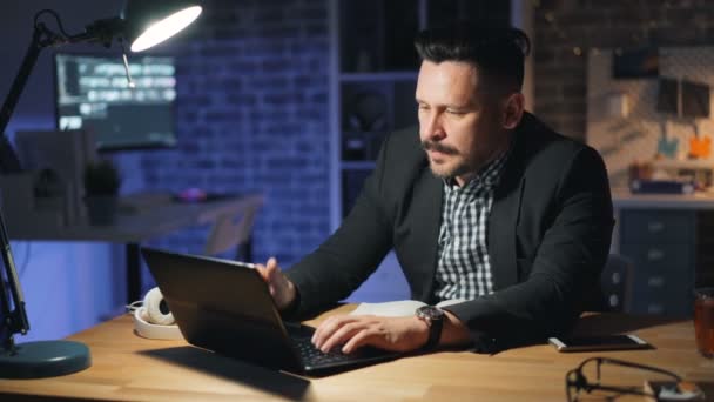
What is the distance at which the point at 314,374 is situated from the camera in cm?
136

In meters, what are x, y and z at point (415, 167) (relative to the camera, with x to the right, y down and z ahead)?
(0.14, -0.08, 2.06)

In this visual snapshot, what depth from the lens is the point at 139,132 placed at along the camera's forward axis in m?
4.45

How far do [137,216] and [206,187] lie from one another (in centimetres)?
198

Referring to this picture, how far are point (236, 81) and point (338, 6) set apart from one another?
1.06 metres

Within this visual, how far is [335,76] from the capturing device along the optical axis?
4.98 metres

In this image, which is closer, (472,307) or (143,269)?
(472,307)

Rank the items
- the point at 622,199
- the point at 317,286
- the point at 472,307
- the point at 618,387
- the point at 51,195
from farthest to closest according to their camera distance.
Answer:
the point at 622,199 > the point at 51,195 > the point at 317,286 > the point at 472,307 > the point at 618,387

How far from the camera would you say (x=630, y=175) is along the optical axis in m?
4.80

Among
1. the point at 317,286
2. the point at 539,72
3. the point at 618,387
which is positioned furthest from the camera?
the point at 539,72

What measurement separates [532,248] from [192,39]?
4.21 meters

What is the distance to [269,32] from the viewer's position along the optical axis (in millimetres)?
5570

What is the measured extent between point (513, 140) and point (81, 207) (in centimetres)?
215

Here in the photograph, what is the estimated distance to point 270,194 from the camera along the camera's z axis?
568 cm

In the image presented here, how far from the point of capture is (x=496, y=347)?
1.51 metres

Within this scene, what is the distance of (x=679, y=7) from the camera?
15.6 ft

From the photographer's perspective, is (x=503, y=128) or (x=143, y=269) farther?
(x=143, y=269)

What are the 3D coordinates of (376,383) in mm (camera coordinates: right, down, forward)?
(29, 276, 1316)

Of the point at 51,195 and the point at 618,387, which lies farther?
the point at 51,195

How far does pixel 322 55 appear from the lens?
5.50m

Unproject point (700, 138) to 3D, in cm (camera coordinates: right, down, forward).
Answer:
(187, -34, 475)

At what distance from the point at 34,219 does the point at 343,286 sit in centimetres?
192

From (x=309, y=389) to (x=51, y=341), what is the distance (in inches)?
20.6
